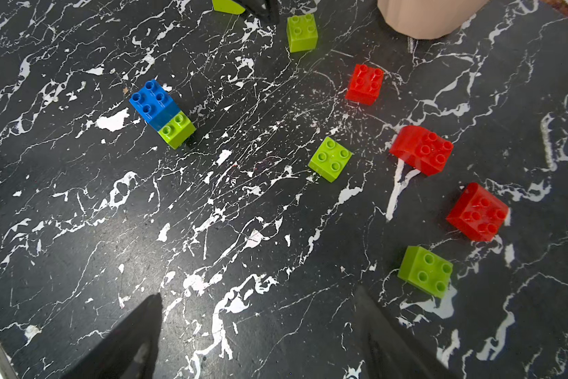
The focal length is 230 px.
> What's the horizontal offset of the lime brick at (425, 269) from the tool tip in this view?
Right: 14.9 centimeters.
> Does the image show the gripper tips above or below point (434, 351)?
Above.
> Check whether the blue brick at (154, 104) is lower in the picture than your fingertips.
No.
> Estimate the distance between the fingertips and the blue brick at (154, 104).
19.5 centimeters.
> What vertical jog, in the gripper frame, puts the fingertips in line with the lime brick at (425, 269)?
Down: 7.7 centimeters.
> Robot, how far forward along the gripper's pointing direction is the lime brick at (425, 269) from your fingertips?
9.1 centimeters.
